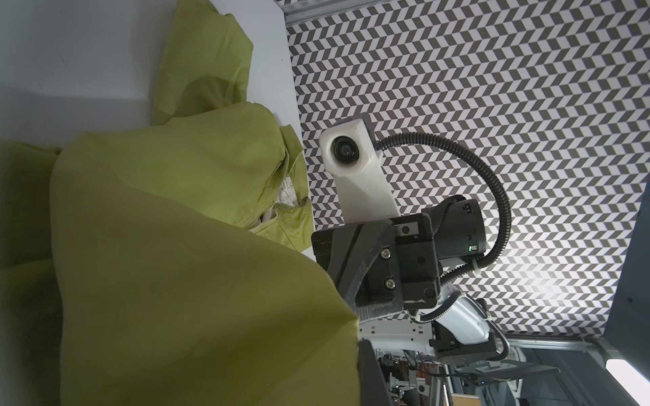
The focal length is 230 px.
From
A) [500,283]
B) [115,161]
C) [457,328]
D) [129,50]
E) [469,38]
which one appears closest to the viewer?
[115,161]

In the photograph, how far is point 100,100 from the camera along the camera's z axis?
20.4cm

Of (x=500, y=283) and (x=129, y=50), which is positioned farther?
(x=500, y=283)

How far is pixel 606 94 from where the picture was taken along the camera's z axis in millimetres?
516

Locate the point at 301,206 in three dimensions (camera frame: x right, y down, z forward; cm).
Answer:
(-9.3, -2.5, 45.7)

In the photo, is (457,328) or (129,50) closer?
(129,50)

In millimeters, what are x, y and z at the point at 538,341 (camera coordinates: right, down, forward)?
(595, 355, 710)

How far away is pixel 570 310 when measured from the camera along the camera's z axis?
0.679 metres

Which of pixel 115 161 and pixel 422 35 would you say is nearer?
pixel 115 161

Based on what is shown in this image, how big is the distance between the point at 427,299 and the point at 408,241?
1.62 inches

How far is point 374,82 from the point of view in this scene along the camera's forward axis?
0.617 meters

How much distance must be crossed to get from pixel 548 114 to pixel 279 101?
64.6 cm

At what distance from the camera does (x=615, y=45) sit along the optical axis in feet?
1.603

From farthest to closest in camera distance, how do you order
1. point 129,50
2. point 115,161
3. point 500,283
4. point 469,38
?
point 500,283, point 469,38, point 129,50, point 115,161

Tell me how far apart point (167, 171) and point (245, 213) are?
0.377 feet

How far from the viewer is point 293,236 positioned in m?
0.419

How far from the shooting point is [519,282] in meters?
0.689

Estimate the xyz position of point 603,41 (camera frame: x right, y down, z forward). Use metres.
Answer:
(0.549, -0.368, 0.490)

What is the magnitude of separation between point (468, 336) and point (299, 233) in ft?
1.201

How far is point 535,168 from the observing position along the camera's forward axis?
590 mm

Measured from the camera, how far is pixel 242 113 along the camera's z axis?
0.302m

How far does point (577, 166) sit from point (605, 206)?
0.127 meters

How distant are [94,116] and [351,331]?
282 millimetres
